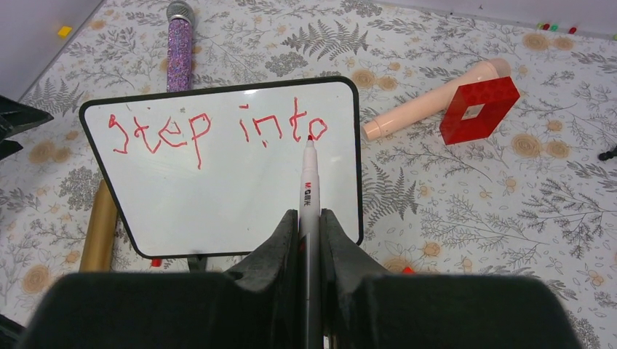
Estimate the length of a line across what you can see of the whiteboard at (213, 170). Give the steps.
Physical size: about 29.4 cm
Endpoints: (107, 180), (360, 158)
Apparent size = sqrt((360 - 107)^2 + (180 - 158)^2) = 254 px
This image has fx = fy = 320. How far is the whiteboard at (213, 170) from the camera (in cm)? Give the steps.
Depth = focal length * physical size / apparent size = 320 * 29.4 / 254 = 37.0 cm
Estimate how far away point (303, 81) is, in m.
0.309
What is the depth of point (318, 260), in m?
0.113
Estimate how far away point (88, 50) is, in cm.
62.5
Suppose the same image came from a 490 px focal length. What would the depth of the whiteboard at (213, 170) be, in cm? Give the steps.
Depth = focal length * physical size / apparent size = 490 * 29.4 / 254 = 56.7 cm
